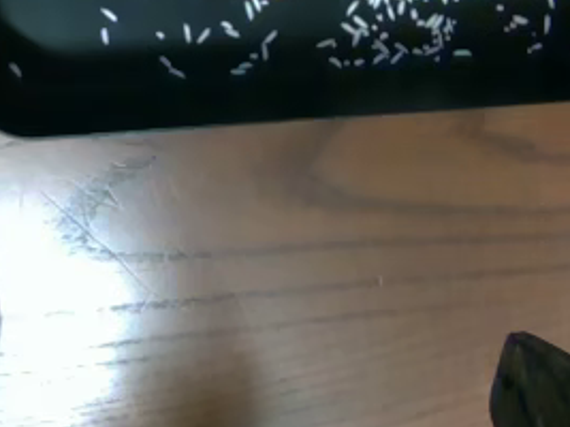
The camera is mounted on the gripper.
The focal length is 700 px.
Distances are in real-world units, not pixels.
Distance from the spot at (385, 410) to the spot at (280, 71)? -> Approx. 17.4 cm.
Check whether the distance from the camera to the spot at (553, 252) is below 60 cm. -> Yes.
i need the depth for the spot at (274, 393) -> Approx. 33.9 cm.
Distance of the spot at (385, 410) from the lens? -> Approx. 35.4 cm.
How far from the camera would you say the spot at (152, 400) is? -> Approx. 32.6 cm.
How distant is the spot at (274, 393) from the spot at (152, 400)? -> Approx. 5.7 cm.
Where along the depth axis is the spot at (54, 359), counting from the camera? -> Approx. 30.8 cm.
